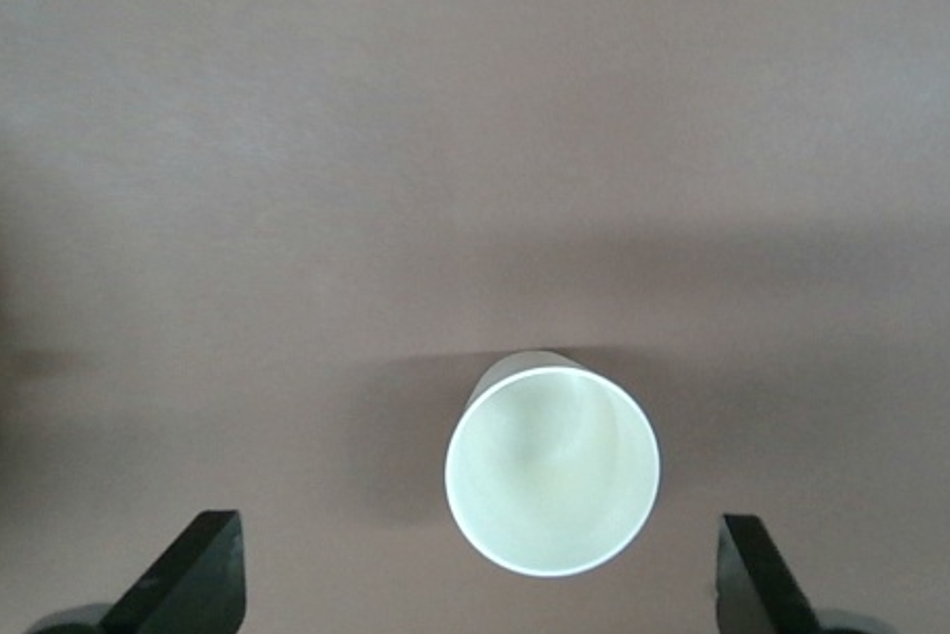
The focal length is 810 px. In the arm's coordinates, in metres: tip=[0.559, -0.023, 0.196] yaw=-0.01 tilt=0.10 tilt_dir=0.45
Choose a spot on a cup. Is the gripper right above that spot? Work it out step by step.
Cup: at (553, 452)
Spot straight below the gripper: (470, 399)
Error right in the image ~ 0.037 m
Error up in the image ~ -0.037 m
Image right, in the arm's axes = (cos(yaw), sin(yaw)) = (cos(-0.01), sin(-0.01)) = (1.000, -0.010)
Image up, in the arm's axes = (-sin(yaw), cos(yaw)) = (0.010, 1.000)
Move = error right * image right + error up * image up = 0.037 * (1.000, -0.010) + (-0.037) * (0.010, 1.000) = (0.037, -0.037) m
Goal = tip + move = (0.559, -0.023) + (0.037, -0.037) = (0.596, -0.060) m
Distance to move = sqrt(0.037**2 + (-0.037)**2) = 0.052 m
Lined up (within 0.02 m)? 0.052 >= 0.02, so no
